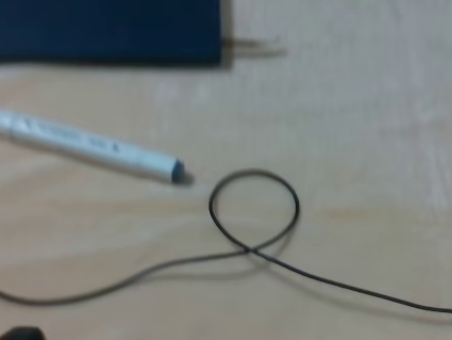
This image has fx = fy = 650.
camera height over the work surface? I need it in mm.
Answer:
about 357 millimetres
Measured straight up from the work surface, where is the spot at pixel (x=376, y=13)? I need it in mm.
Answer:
about 0 millimetres
